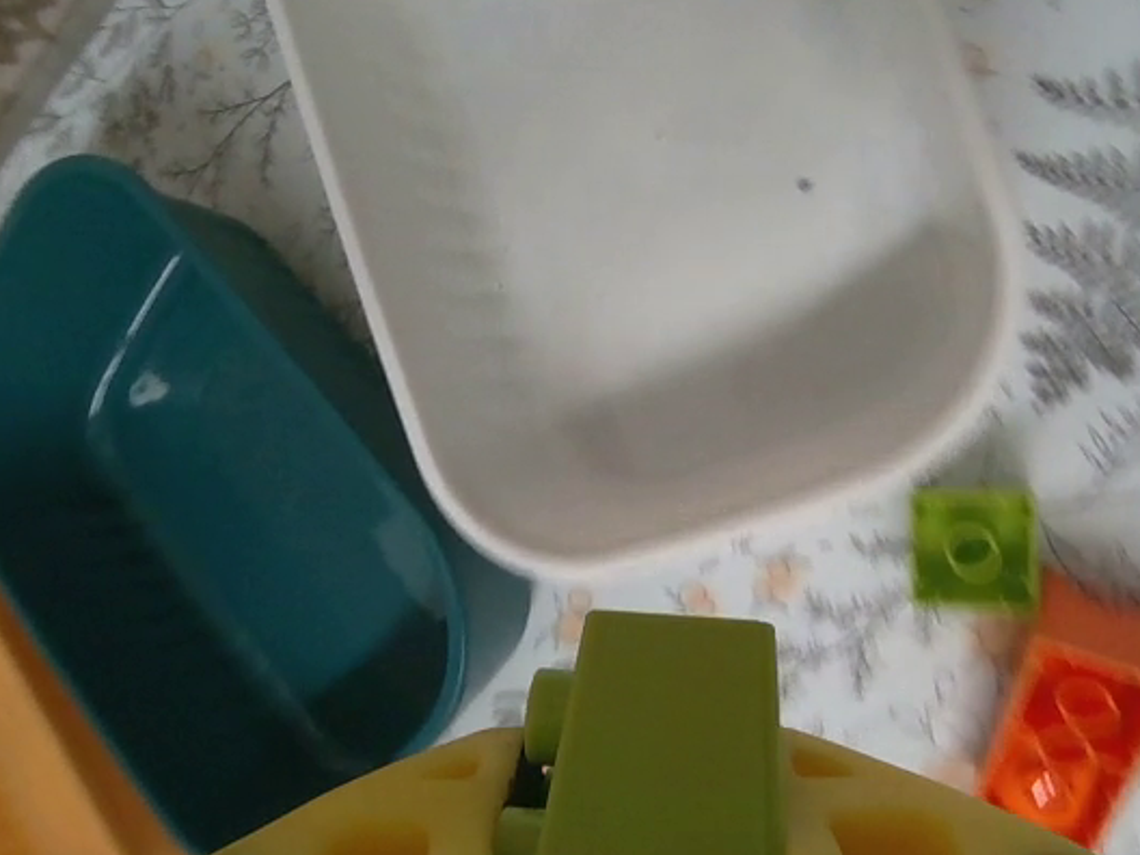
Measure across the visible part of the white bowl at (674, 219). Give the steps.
Actual size ≈ 16.4 cm
Opposite edges: (357, 280), (967, 89)
Apparent size = √((967 - 357)² + (280 - 89)²) = 639 px
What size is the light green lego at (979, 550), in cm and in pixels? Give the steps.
Actual size ≈ 3.1 cm
Opposite edges: (914, 548), (1037, 552)
Apparent size = √((1037 - 914)² + (552 - 548)²) = 123 px
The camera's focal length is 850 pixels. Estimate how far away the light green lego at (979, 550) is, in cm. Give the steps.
Distance from the camera = focal length · actual size / apparent size = 850 · 3.1 / 123 = 21.4 cm
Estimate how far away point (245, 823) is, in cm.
30.2
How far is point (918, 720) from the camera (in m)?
0.25
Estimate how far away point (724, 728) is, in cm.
6.9
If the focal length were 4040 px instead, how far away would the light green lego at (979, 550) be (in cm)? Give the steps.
Distance from the camera = focal length · actual size / apparent size = 4040 · 3.1 / 123 = 101.8 cm
